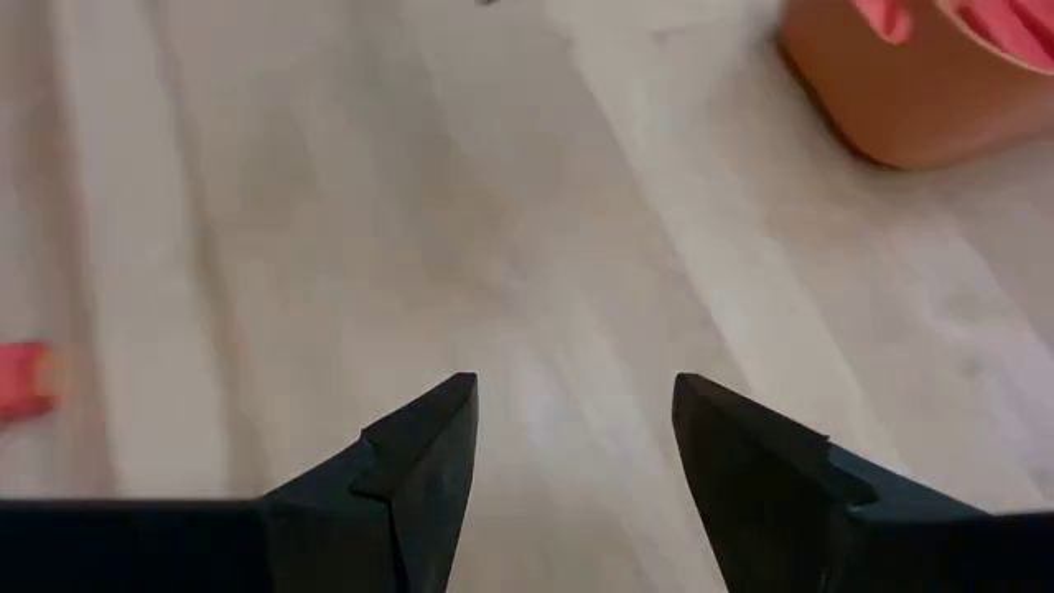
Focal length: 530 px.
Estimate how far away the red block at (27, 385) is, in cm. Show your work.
Physical span ≈ 2.7 cm
Opposite edges: (27, 343), (27, 419)
Span in pixels = 419 − 343 = 76 px
Distance from the camera = focal length × physical span ÷ span in pixels = 530 × 2.7 ÷ 76 = 18.8 cm
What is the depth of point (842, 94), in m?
0.255
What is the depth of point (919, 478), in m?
0.211
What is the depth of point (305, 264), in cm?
22.2
